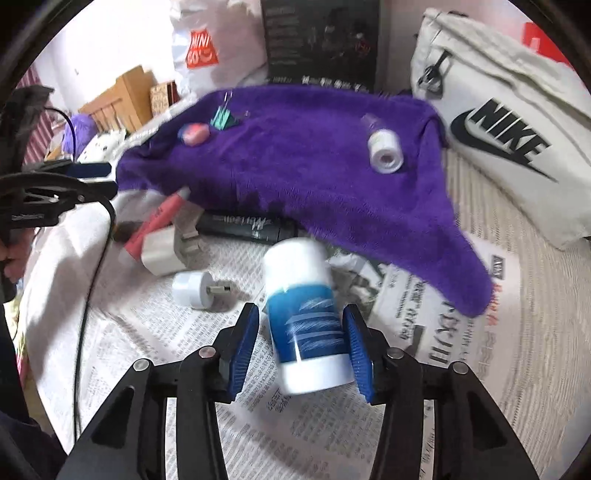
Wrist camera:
Question: Could you tell me the width of the bottle? Report lengths in cm. Roughly is fine. Digits only.
Answer: 3

Question: distance camera the round adapter
Report lengths in cm. Roughly is fine. Digits only.
Answer: 12

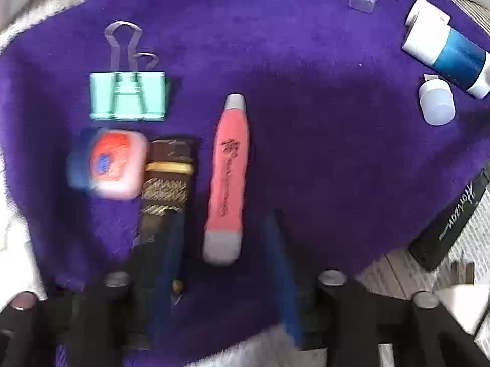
Question: distance camera the purple cloth
Report lengths in cm. Roughly is fine. Digits only.
Answer: 20

